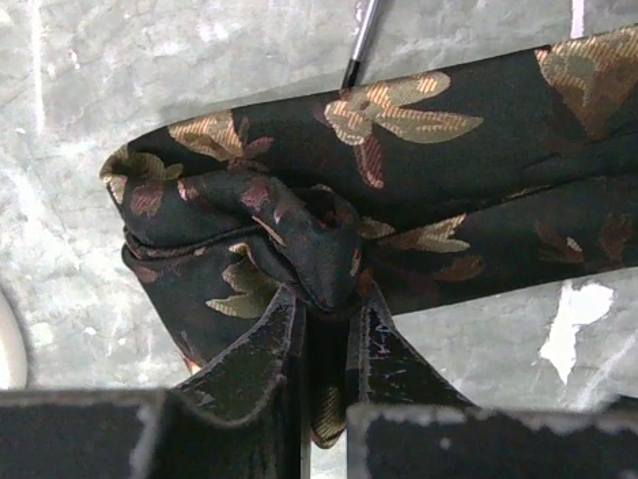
**Question:** Estimate the distance between the camera and pixel (284, 285).
A) 130 millimeters
B) 226 millimeters
**Answer:** A)

**Question:** Please determine whether pixel (584, 188) is closer to the camera than pixel (435, 351).
A) No
B) Yes
**Answer:** B)

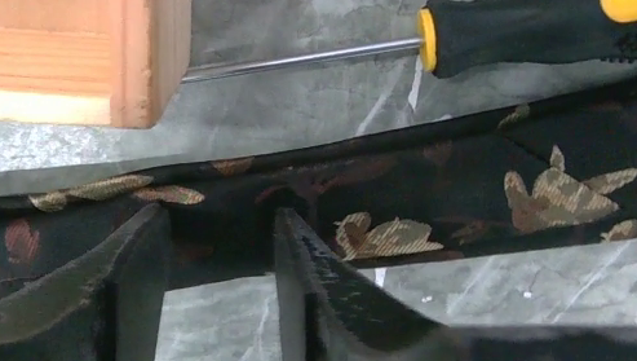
**Question:** Estimate the distance between the camera and pixel (428, 258).
A) 277 millimeters
B) 157 millimeters
**Answer:** B)

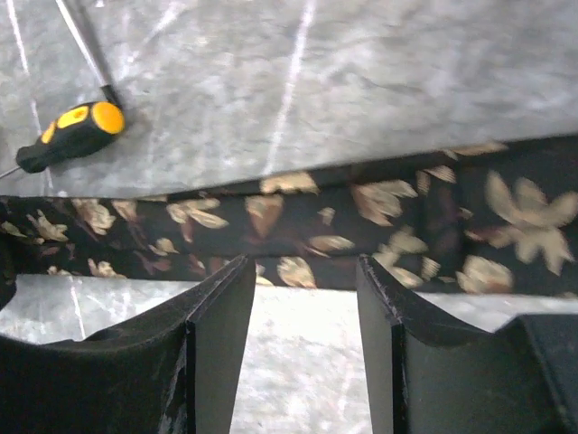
**Question:** Estimate the distance between the camera and pixel (461, 84).
A) 258 millimeters
B) 64 millimeters
C) 102 millimeters
D) 162 millimeters
**Answer:** D)

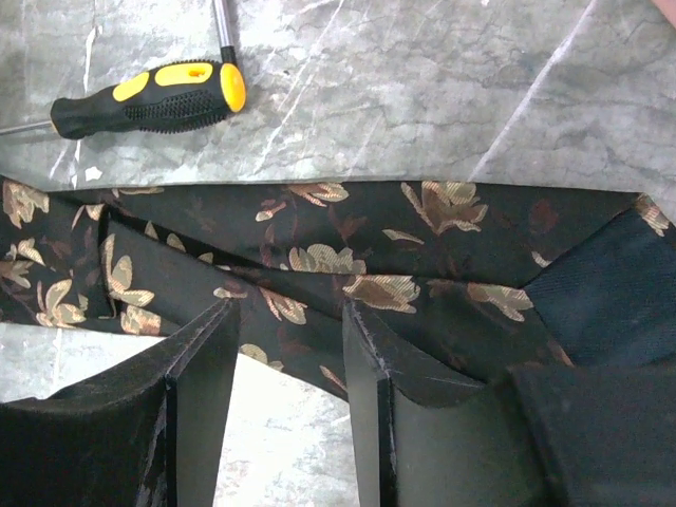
**Question:** Estimate the distance between the camera and pixel (18, 288).
A) 75 millimeters
B) 204 millimeters
C) 124 millimeters
D) 45 millimeters
**Answer:** B)

